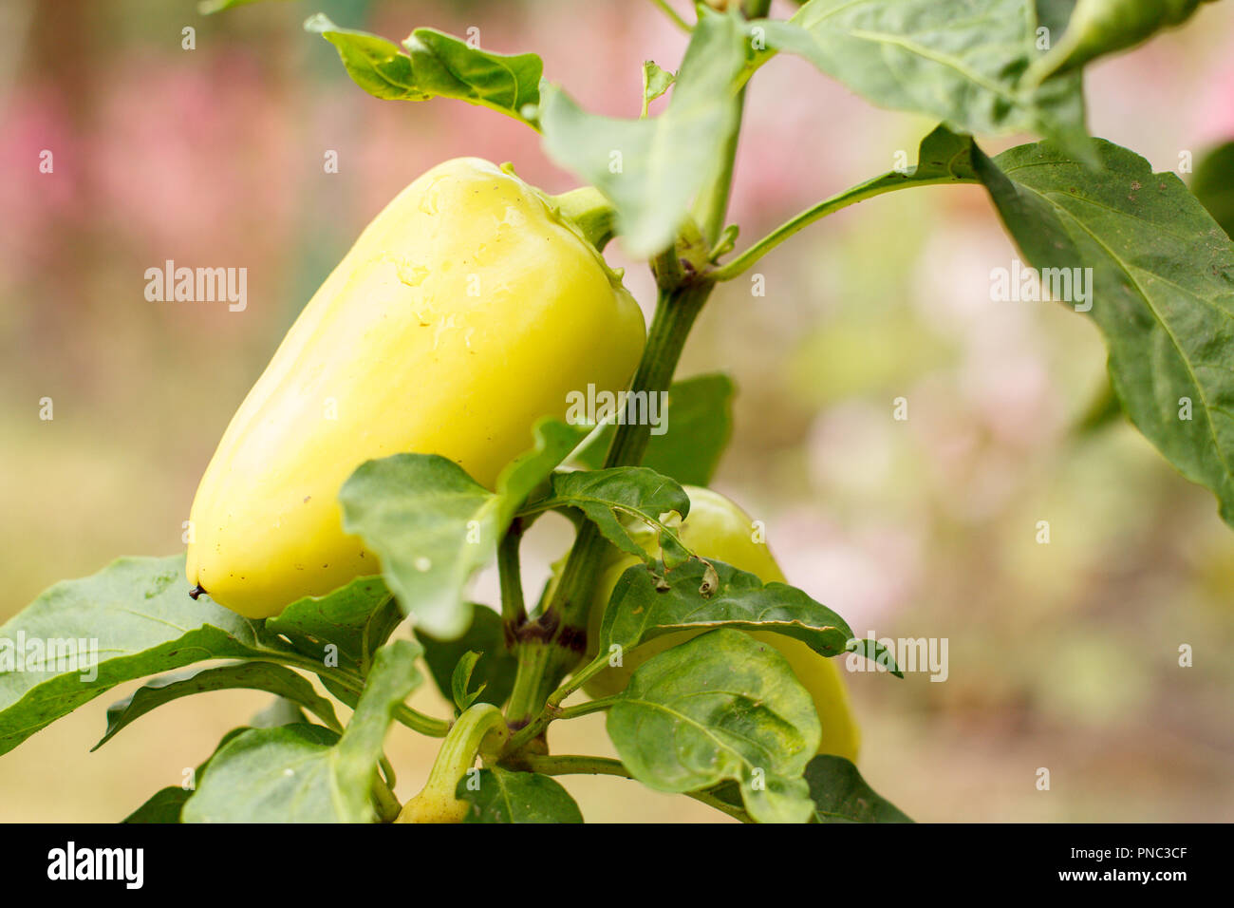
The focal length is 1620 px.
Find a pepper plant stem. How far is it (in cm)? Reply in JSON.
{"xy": [588, 551], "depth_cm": 34.1}
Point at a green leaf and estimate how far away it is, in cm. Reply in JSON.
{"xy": [716, 607], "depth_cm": 31.6}
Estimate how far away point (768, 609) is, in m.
0.312
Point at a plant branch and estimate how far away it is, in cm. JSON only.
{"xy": [818, 215], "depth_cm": 33.1}
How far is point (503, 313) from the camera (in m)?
0.302
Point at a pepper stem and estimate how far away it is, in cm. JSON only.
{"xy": [456, 765], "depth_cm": 29.5}
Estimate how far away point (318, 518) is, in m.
0.298
